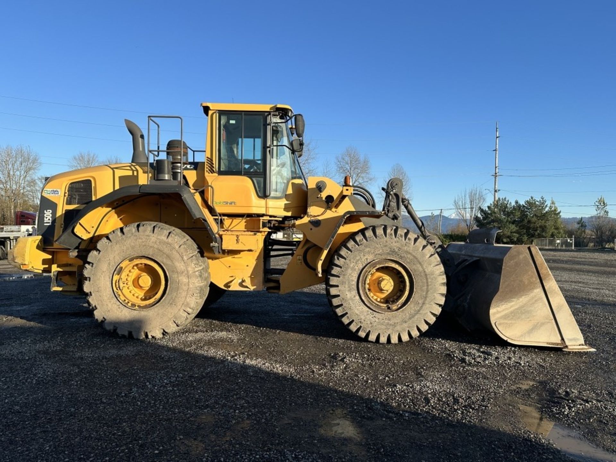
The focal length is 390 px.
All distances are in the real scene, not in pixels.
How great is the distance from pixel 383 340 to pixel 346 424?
6.59ft

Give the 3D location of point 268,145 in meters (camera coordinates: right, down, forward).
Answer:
(-0.56, -1.20, 5.46)

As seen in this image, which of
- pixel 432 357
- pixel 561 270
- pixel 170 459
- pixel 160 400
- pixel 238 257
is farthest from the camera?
pixel 561 270

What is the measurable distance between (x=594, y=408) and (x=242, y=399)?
9.33 ft

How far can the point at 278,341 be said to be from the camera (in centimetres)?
496

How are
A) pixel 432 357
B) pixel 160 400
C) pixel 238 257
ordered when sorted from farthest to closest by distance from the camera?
pixel 238 257, pixel 432 357, pixel 160 400

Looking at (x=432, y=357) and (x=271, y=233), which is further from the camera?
(x=271, y=233)

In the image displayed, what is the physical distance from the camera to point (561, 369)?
396 cm

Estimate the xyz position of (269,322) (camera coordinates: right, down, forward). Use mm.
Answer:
(-592, 1410, 6023)

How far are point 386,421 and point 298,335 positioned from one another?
245cm

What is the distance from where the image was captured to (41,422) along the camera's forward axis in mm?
2854

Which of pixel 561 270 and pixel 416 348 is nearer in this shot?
pixel 416 348

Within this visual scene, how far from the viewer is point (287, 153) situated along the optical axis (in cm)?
572

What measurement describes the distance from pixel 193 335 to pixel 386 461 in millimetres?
3444

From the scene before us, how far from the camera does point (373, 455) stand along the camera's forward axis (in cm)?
247

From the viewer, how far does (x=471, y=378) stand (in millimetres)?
3746

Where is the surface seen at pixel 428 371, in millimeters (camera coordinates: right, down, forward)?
(1207, 1410, 3918)

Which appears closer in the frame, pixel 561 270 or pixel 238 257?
pixel 238 257

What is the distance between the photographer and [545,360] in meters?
4.19

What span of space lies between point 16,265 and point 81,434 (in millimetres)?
3900

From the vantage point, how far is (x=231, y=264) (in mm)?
5551

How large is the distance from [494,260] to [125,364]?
14.8 ft

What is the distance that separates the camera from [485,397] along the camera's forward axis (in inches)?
131
